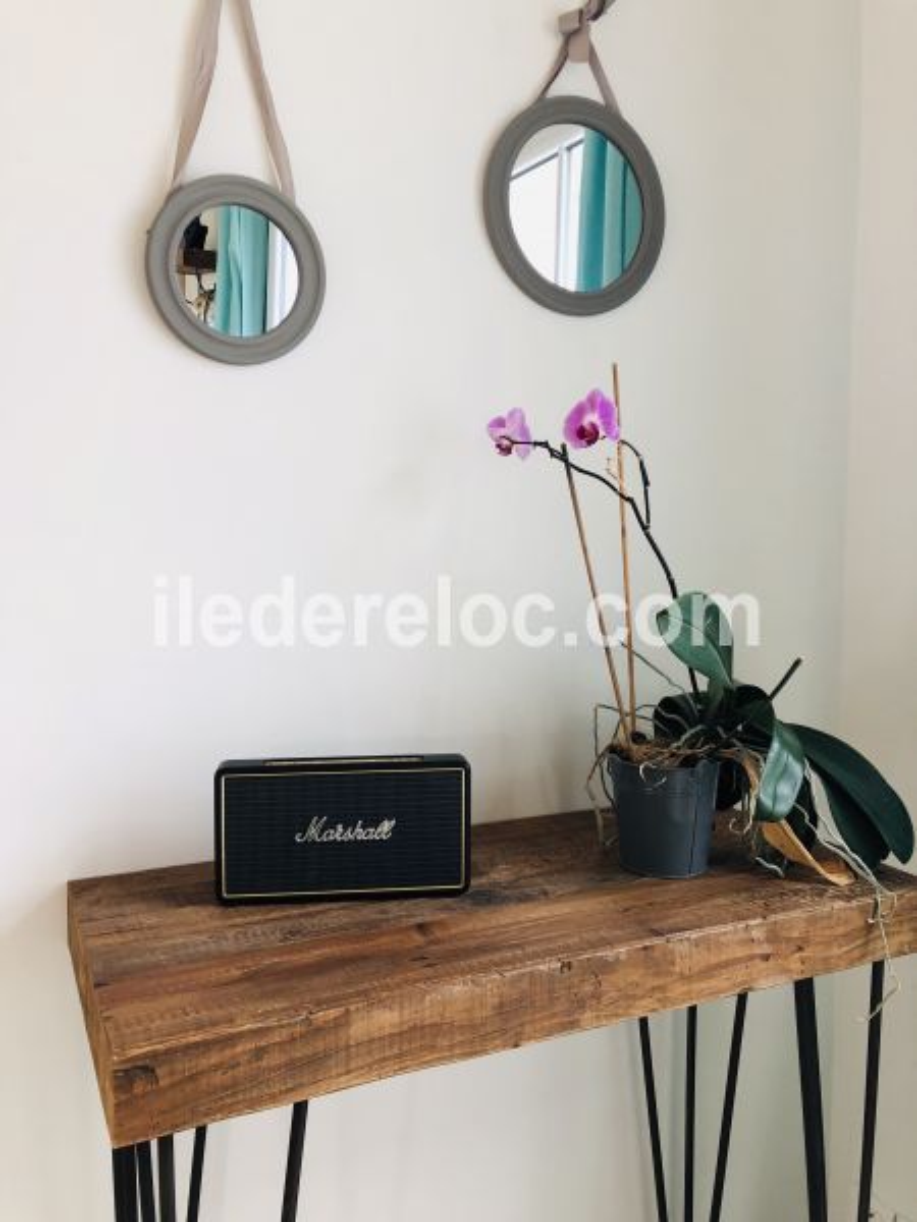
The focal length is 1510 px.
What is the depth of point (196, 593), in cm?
154.2
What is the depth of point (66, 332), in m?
1.471
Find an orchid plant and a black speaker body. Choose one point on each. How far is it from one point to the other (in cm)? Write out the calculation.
Orchid plant: at (716, 687), depth ≈ 150.7 cm
Black speaker body: at (343, 829), depth ≈ 144.3 cm
Gap across the image ≈ 39.2 cm
Depth gap = 150.7 − 144.3 = 6.4 cm
Total distance = √(gap across the image² + depth gap²) = √(39.2² + 6.4²) = 39.7 cm
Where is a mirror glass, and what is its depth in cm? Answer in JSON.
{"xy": [575, 208], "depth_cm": 169.0}
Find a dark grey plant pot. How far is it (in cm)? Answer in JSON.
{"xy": [665, 817], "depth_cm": 149.8}
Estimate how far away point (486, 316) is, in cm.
165.3
